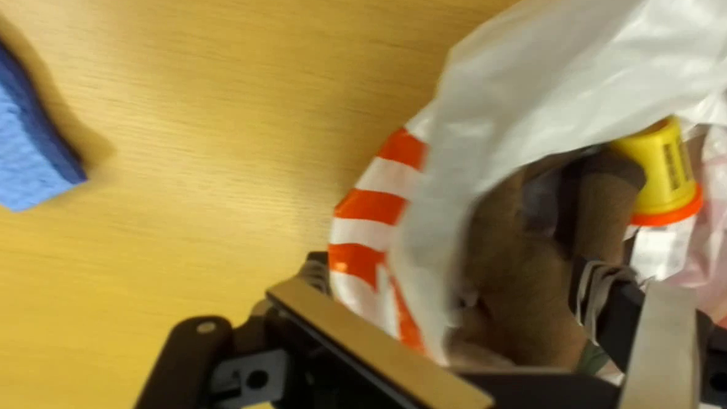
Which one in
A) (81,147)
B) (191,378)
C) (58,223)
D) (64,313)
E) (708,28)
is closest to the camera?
(191,378)

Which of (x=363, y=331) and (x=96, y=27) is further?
(x=96, y=27)

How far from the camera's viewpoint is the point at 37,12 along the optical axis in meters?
0.255

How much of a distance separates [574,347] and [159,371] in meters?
0.220

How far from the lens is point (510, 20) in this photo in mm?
193

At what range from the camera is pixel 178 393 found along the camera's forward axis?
0.267 ft

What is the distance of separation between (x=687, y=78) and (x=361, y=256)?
0.598ft

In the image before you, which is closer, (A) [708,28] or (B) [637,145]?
(A) [708,28]

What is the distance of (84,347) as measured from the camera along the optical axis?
0.429m

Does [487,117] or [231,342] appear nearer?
[231,342]

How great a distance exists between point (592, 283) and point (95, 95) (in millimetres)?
293

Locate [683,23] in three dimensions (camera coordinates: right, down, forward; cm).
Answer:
(12.7, -7.2, 17.9)

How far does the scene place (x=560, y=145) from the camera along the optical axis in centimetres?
21.4

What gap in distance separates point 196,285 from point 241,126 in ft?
0.514

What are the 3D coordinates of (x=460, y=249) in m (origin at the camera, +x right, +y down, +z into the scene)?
(0.052, 0.024, 0.242)

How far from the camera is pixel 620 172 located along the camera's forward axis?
0.246 metres

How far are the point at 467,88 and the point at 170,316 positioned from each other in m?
0.331

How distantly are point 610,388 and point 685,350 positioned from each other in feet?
0.058

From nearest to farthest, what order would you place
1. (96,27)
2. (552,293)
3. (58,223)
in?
(552,293) < (96,27) < (58,223)

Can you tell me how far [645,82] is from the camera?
0.198 m

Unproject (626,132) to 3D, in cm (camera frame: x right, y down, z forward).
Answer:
(13.0, -3.6, 22.3)

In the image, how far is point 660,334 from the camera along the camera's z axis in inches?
4.00

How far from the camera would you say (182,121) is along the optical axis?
291 mm
